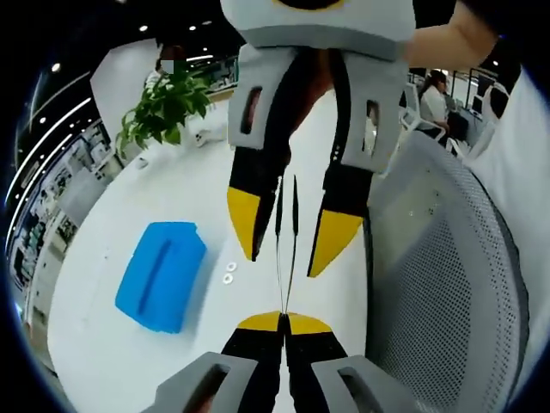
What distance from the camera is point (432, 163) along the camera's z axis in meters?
0.171

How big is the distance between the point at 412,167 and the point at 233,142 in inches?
9.52

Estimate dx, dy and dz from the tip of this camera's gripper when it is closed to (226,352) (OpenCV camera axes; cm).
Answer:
(-2.8, -0.6, -5.8)

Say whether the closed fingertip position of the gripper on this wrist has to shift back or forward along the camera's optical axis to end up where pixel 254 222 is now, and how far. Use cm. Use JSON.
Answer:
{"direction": "back", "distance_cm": 2.1}

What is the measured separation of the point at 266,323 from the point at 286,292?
140 millimetres

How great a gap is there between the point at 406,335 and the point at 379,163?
19.2 centimetres

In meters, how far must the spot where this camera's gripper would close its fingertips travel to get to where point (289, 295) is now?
0.106

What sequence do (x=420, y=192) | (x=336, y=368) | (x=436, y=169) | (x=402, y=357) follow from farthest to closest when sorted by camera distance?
(x=420, y=192) > (x=436, y=169) > (x=402, y=357) > (x=336, y=368)

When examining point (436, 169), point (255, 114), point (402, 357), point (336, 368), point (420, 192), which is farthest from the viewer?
point (420, 192)

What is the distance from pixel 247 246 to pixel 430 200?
0.223m

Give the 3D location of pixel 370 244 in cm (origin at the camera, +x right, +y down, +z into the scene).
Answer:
(12.6, 3.2, 24.7)

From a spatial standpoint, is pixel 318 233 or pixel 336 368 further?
pixel 318 233

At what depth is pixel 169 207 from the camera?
370mm

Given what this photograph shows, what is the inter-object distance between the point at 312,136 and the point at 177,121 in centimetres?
43.6

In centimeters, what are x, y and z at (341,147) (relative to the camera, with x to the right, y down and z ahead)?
(2.5, -3.3, 7.2)

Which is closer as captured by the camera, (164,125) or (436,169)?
(436,169)

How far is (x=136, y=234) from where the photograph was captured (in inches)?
13.02

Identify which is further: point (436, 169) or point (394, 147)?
point (436, 169)

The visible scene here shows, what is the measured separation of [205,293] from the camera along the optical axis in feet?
0.753

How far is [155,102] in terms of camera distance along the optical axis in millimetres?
352

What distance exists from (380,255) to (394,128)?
208mm

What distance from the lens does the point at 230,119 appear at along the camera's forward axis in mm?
78

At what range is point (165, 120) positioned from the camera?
407mm

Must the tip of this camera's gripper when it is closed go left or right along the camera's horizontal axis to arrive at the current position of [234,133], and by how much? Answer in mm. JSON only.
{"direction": "left", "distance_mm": 29}

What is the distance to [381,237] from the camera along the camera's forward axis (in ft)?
0.805

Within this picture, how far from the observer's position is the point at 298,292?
8.63 inches

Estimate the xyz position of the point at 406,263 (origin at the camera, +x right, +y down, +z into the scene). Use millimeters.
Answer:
(154, 52, 192)
